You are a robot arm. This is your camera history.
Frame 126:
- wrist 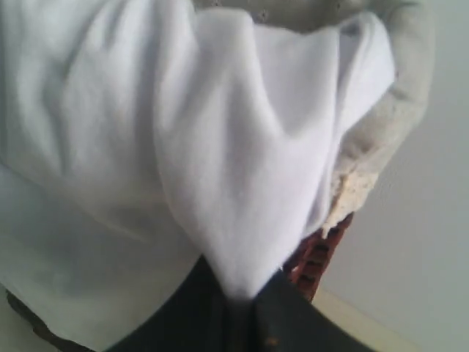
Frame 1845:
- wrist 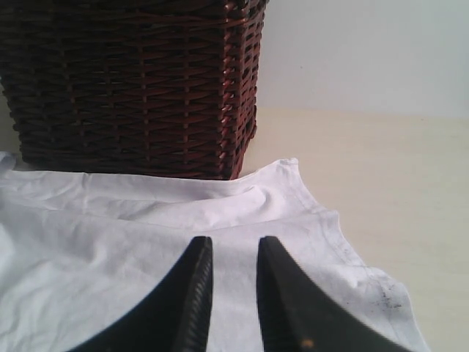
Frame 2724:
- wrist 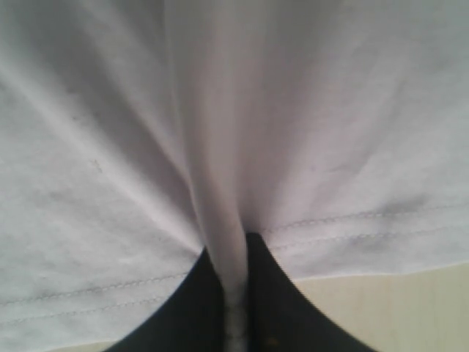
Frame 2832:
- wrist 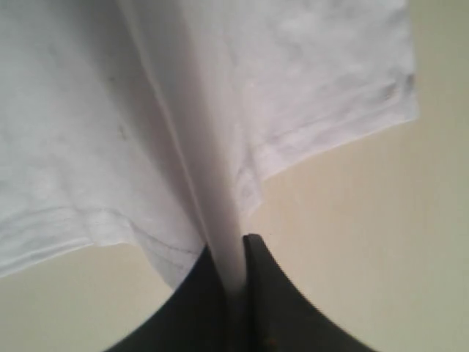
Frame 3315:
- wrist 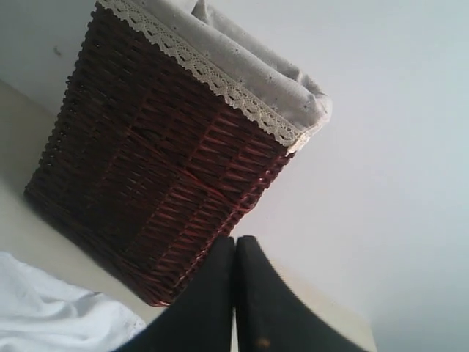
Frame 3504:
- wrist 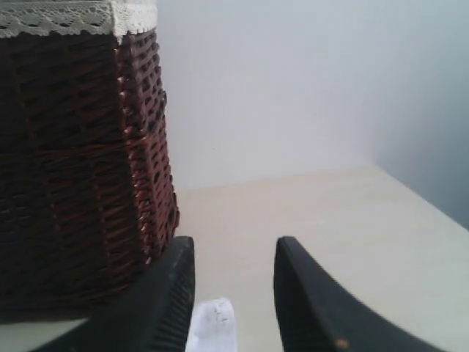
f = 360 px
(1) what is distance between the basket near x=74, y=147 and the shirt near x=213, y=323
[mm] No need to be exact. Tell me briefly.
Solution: I'd say 227mm.
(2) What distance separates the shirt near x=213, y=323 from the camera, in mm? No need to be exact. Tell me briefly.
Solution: Approximately 382mm.
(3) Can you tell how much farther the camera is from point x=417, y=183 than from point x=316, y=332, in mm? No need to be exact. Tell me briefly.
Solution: Roughly 682mm farther from the camera.
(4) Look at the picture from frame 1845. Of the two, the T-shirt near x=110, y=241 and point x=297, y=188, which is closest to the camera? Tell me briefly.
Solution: That would be the T-shirt near x=110, y=241.
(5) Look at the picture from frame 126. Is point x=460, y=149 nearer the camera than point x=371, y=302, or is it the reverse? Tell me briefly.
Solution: Closer: point x=460, y=149
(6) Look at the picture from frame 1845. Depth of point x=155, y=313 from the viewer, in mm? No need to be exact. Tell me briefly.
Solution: It's 73mm away.
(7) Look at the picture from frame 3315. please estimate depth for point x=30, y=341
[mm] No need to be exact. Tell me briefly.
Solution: It's about 384mm away.
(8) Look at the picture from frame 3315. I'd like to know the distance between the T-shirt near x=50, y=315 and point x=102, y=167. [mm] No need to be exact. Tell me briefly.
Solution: About 182mm.
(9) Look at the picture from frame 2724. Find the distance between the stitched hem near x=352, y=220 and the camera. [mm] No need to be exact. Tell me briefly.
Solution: Maybe 129mm.
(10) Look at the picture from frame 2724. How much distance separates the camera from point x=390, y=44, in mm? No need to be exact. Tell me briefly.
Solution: Approximately 107mm.
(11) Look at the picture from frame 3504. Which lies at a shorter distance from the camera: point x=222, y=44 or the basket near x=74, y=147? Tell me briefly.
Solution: The basket near x=74, y=147 is closer.
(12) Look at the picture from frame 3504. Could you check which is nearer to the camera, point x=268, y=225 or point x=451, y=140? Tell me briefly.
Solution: Should be point x=268, y=225.
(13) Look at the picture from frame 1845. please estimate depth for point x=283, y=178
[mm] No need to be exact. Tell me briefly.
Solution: It's roughly 455mm from the lens.
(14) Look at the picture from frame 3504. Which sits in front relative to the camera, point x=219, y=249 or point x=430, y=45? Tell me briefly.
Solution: It looks like point x=219, y=249 is nearer.
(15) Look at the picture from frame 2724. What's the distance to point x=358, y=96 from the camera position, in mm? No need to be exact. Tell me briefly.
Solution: It's 111mm away.
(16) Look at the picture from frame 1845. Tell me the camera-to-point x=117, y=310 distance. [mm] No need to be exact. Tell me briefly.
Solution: Roughly 292mm.
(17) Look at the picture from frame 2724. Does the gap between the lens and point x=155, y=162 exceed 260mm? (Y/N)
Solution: N
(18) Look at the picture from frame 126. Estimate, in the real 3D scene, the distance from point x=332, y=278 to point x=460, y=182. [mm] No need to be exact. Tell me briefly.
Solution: I'd say 220mm.
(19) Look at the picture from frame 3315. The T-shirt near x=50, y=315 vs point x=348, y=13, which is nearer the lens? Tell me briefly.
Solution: The T-shirt near x=50, y=315 is closer to the camera.
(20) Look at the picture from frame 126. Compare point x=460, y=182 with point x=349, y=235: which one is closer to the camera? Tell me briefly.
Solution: Point x=460, y=182, by the look of it.
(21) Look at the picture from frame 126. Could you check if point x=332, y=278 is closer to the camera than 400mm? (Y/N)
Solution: N
